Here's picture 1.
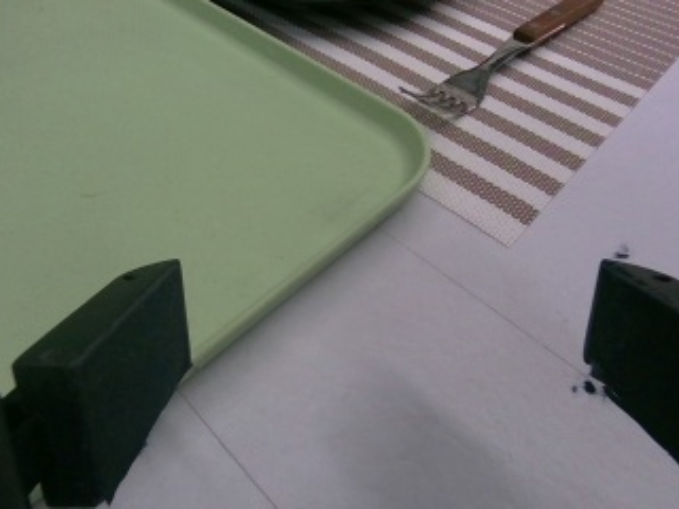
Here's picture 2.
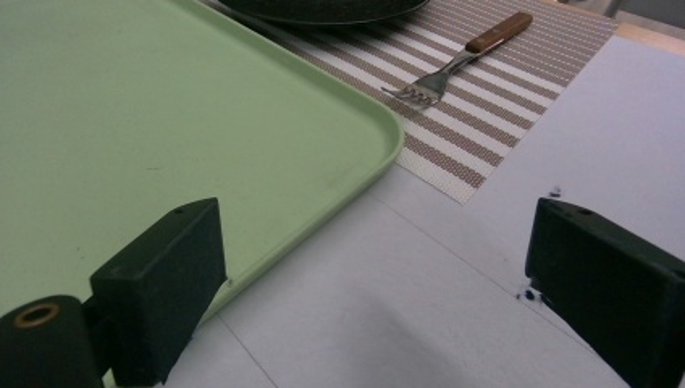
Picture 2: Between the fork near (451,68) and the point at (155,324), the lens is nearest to the point at (155,324).
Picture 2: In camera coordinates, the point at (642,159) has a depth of 0.21 metres.
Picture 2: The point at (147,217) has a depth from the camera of 0.17 metres.
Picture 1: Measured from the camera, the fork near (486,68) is 0.25 metres away.
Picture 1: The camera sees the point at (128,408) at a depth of 0.07 metres.
